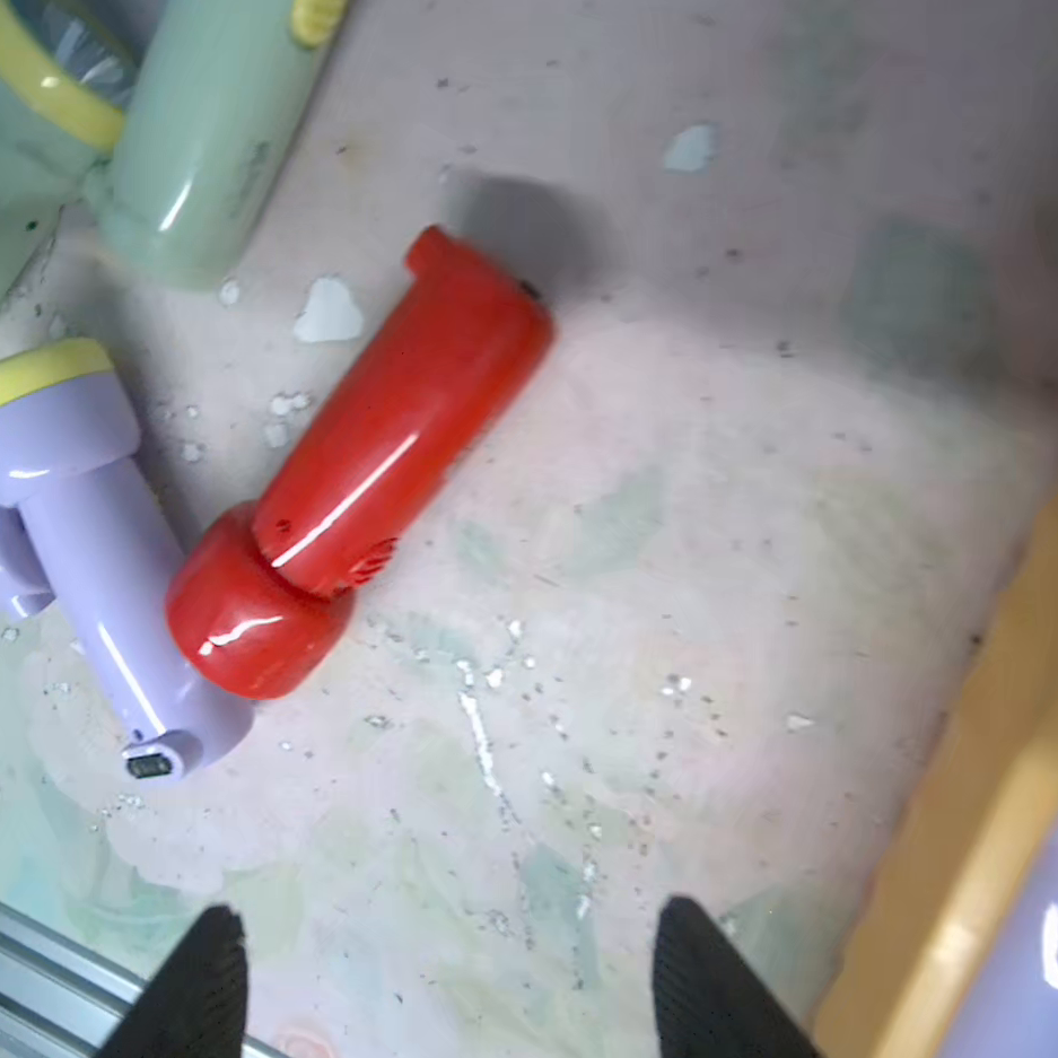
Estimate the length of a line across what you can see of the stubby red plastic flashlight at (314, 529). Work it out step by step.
True size ≈ 12.0 cm
Edge pixels: (208, 678), (500, 269)
Size in pixels = sqrt((500 - 208)^2 + (678 - 269)^2) = 503 px
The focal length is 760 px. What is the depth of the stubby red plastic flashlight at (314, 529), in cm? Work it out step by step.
Distance from the camera = focal length * true size / size in pixels = 760 * 12.0 / 503 = 18.1 cm
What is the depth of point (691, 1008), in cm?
8.5
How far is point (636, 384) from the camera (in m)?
0.195
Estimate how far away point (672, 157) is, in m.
0.182
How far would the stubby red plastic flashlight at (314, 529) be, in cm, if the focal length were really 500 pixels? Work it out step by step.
Distance from the camera = focal length * true size / size in pixels = 500 * 12.0 / 503 = 11.9 cm
